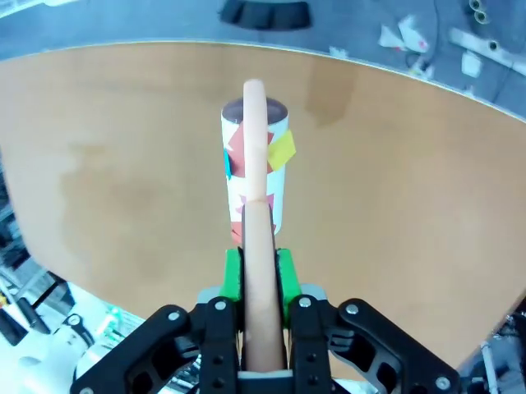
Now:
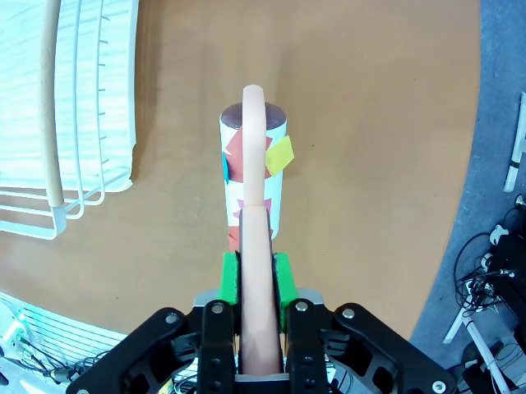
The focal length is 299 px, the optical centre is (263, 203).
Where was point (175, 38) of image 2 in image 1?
[370, 200]
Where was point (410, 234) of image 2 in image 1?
[470, 333]
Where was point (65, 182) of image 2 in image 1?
hidden
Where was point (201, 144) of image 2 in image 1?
[366, 273]
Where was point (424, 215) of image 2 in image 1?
[482, 325]
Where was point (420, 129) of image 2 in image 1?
[502, 283]
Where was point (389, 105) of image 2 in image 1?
[491, 269]
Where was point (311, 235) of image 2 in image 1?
[413, 329]
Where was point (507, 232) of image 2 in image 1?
out of view
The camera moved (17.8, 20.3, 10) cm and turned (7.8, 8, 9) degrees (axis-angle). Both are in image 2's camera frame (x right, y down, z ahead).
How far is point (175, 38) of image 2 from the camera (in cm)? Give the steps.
Match in image 1: (370, 200)
Lens distortion: too large to triangulate
Estimated depth ≈ 27.4 cm
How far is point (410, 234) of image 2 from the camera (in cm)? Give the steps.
Match in image 1: (470, 333)
Lens distortion: too large to triangulate
Estimated depth ≈ 33.8 cm
